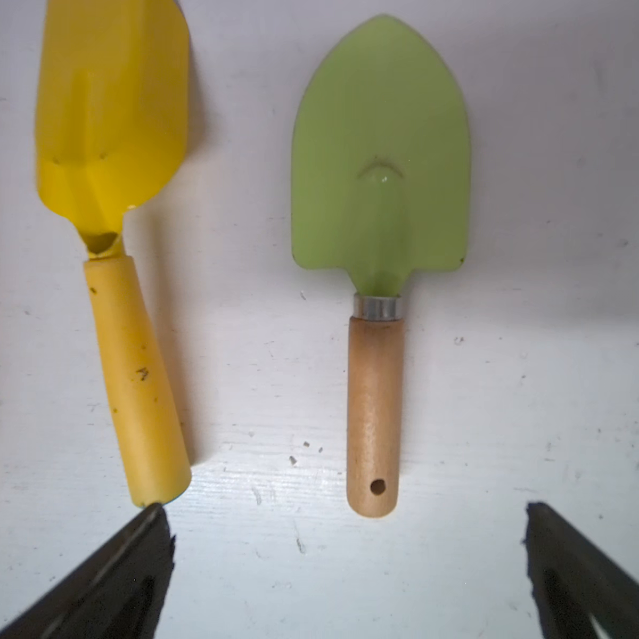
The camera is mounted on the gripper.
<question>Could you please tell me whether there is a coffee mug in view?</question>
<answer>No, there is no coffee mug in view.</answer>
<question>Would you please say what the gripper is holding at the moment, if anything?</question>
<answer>Nothing at the moment</answer>
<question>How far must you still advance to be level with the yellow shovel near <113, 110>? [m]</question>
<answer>0.081m</answer>
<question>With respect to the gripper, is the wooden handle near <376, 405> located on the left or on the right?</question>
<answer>right</answer>
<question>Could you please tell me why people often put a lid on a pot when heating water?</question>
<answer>A lid keeps heat in, so the water boils sooner.</answer>
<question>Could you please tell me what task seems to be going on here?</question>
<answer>The gripper seems to be getting ready to pick up a hand tool from a white surface.</answer>
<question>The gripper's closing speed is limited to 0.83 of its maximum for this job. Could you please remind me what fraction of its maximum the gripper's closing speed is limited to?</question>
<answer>The gripper's closing speed is limited to 0.83 of its maximum.</answer>
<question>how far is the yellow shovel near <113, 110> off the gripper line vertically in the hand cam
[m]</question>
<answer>up by 0.092m</answer>
